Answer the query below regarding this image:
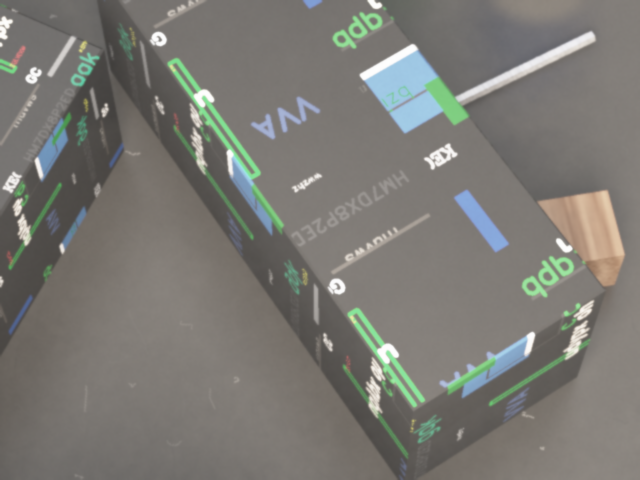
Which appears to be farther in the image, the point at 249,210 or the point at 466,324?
the point at 249,210

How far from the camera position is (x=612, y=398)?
0.645 meters

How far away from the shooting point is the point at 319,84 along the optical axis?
0.611 m

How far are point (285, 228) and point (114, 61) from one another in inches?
4.97

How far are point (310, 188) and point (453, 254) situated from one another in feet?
0.160

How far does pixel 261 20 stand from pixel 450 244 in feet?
0.323

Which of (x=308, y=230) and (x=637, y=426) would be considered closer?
(x=308, y=230)

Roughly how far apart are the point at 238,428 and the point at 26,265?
0.088 m

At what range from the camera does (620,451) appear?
63.7cm

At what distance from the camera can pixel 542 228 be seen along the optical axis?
0.589m

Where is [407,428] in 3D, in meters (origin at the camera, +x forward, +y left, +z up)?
(0.583, -0.026, -0.057)

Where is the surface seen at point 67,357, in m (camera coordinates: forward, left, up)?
(0.651, 0.085, -0.040)

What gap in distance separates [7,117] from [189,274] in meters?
0.092

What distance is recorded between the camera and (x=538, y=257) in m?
0.585

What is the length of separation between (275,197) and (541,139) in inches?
5.22

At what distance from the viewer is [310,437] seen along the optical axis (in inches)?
25.16

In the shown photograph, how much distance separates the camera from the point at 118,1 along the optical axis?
0.626m

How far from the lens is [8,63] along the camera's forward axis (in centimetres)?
61.7

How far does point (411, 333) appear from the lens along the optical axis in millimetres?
575

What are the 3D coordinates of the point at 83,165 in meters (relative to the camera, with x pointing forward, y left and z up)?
(0.649, 0.079, 0.025)
